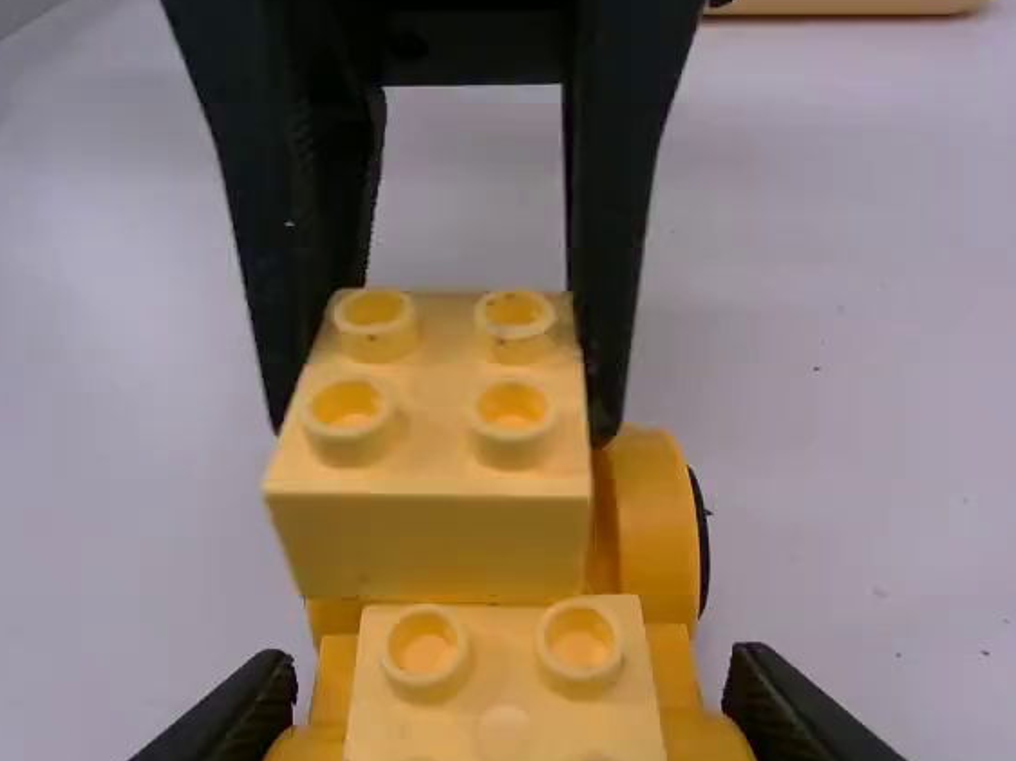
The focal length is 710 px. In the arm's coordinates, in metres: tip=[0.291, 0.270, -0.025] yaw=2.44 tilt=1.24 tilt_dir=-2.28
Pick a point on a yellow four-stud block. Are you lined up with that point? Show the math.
Yellow four-stud block: pixel (434, 539)
Going straight down, the gripper lands at: (522, 689)
Gap right in the image ~ -0.008 m
Gap up in the image ~ 0.002 m
Image right, in the arm's axes = (cos(yaw), sin(yaw)) = (cos(2.44), sin(2.44)) = (-0.764, 0.645)
Image up, in the arm's axes = (-sin(yaw), cos(yaw)) = (-0.645, -0.764)
Move = gap right * image right + gap up * image up = -0.008 * (-0.764, 0.645) + 0.002 * (-0.645, -0.764) = (0.005, -0.007) m
Target = tip + move = (0.291, 0.270) + (0.005, -0.007) = (0.296, 0.263) m
Length of the move = sqrt(0.005**2 + (-0.007)**2) = 0.009 m
Lined up (within 0.02 m)? 0.009 < 0.02, so yes
